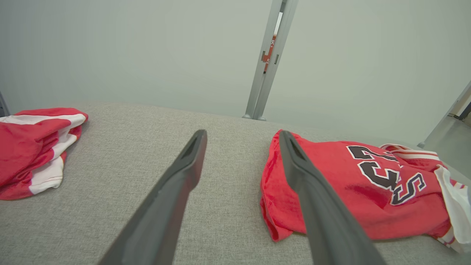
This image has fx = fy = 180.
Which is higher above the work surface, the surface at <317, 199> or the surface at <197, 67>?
surface at <317, 199>

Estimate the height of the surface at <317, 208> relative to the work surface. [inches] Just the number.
5.7

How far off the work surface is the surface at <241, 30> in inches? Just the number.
6.7

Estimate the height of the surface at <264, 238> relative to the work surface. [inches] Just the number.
0.0

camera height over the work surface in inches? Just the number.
7.7

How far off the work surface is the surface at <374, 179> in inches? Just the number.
2.3

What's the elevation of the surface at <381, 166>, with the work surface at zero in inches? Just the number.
2.6

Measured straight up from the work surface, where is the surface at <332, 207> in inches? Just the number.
5.8

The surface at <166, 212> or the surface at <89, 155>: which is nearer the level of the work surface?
surface at <89, 155>

